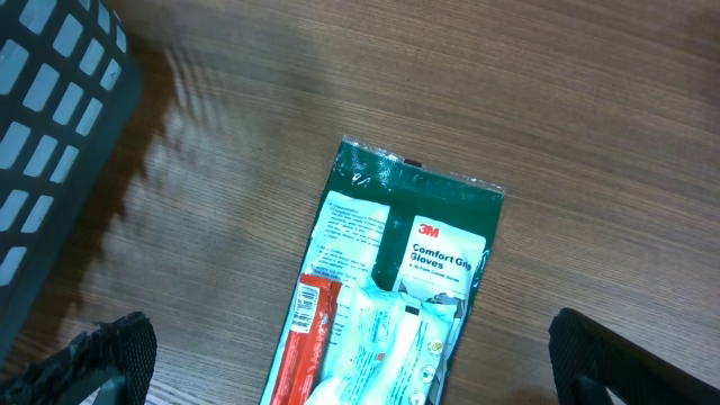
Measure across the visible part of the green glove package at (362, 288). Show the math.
True size ≈ 13.4 cm
Endpoints: (301, 270), (466, 319)
Size in pixels = √((466 - 301)² + (319 - 270)²) = 172 px
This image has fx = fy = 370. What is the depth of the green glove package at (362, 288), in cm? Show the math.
Depth = focal length · true size / size in pixels = 370 · 13.4 / 172 = 28.8 cm
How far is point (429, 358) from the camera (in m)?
0.252
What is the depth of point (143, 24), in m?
0.325
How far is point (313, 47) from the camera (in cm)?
32.6
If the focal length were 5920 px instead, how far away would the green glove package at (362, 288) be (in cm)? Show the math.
Depth = focal length · true size / size in pixels = 5920 · 13.4 / 172 = 461.2 cm
